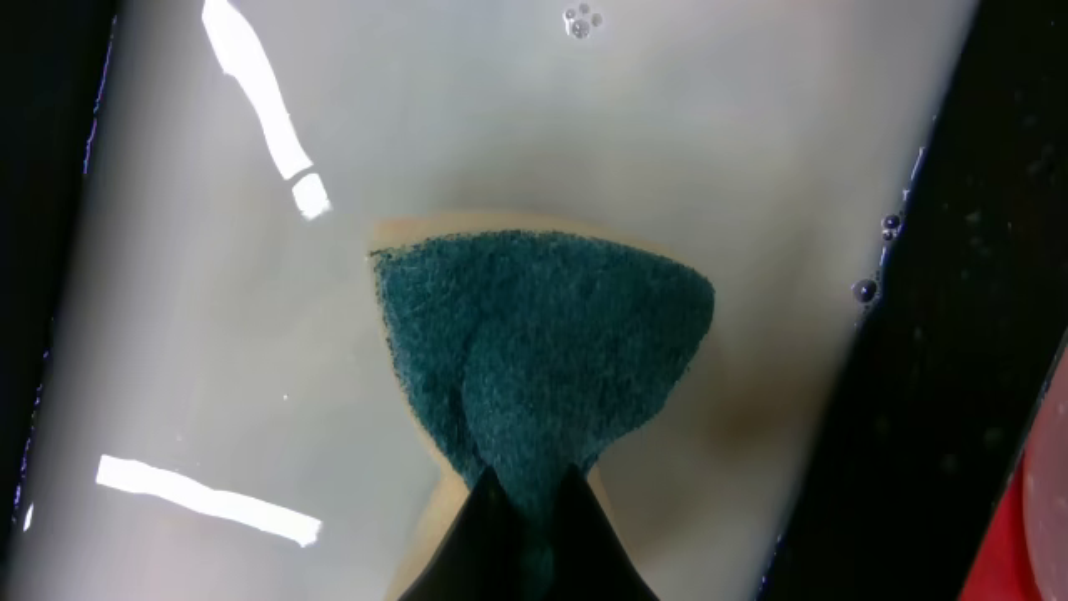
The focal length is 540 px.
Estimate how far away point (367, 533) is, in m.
0.13
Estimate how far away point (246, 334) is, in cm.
11.8
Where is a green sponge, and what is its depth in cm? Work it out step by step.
Location: (546, 323)
Opposite edges: (428, 240), (634, 428)
Span in pixels = √((634 - 428)² + (428 - 240)²) = 279 px
Real span ≈ 5.3 cm
Depth = focal length · real span / span in pixels = 540 · 5.3 / 279 = 10.3 cm
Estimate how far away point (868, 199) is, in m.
0.12
